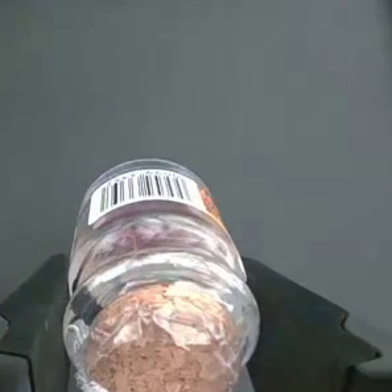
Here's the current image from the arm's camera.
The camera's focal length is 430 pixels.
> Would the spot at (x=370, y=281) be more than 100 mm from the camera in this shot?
yep
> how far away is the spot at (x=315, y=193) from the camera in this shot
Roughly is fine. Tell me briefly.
Close to 264 mm.
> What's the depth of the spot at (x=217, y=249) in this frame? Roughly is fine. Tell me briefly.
Somewhere near 80 mm.
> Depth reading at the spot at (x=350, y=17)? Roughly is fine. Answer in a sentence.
The camera is 283 mm from the spot at (x=350, y=17).
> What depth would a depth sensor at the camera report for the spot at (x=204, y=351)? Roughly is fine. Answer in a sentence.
I'd estimate 70 mm.
